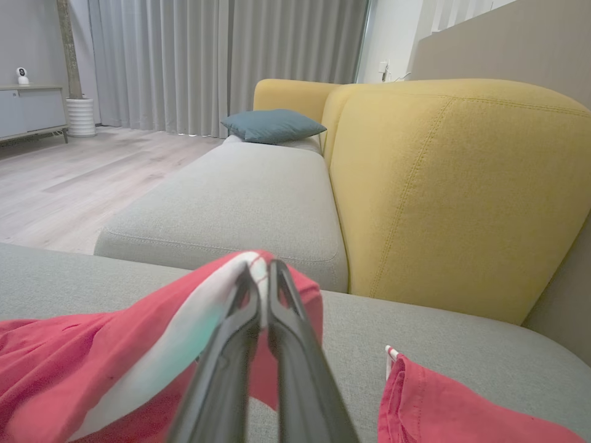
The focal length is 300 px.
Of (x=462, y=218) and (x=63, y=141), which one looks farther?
(x=63, y=141)

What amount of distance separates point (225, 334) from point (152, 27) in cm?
414.3

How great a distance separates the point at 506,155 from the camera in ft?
1.51

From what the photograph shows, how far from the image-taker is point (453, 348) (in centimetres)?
38.3

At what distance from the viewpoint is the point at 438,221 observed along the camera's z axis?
1.649ft

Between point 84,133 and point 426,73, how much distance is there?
3.16 metres

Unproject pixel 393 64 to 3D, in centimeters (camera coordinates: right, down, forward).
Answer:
(57.5, -93.1, 194.1)

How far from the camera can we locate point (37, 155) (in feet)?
7.32

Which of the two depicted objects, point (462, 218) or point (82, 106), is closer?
point (462, 218)

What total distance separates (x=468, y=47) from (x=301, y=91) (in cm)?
181.4

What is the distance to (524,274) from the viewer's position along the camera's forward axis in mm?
530

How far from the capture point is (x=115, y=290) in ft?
1.24

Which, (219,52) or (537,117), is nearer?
(537,117)

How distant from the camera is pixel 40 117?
2343mm

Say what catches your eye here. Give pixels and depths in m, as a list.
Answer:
- blue pillow (273, 125): 1.679 m
- garment (52, 369): 0.179 m

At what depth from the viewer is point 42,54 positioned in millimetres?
2628

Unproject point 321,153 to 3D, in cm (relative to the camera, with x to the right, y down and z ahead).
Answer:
(14.7, -39.5, 184.5)

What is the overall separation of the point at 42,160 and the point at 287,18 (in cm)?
271.4
